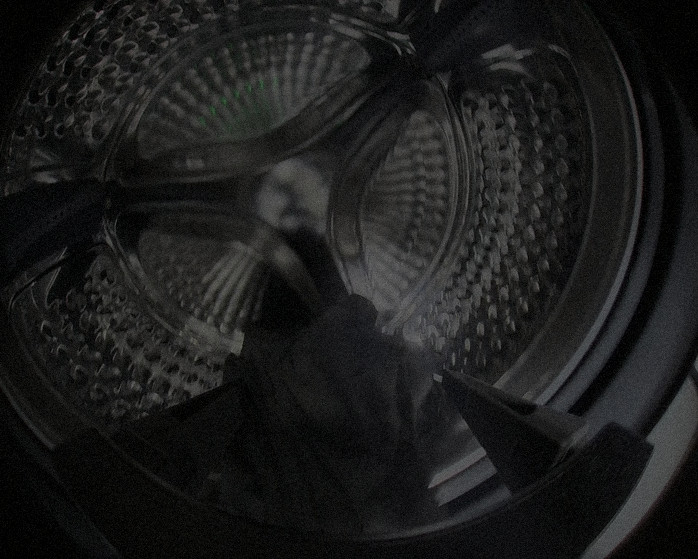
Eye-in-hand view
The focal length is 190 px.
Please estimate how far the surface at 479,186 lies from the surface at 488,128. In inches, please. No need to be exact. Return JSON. {"answer_in": 3}
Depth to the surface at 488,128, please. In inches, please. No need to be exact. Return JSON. {"answer_in": 6}
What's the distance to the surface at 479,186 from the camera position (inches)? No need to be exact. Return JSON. {"answer_in": 8}
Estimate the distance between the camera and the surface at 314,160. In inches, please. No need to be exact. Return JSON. {"answer_in": 7}
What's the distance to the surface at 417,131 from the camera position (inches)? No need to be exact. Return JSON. {"answer_in": 8}
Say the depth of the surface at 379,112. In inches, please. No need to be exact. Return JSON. {"answer_in": 7}
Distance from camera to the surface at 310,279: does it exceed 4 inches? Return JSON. {"answer": true}
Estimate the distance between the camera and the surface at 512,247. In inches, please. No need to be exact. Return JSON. {"answer_in": 7}
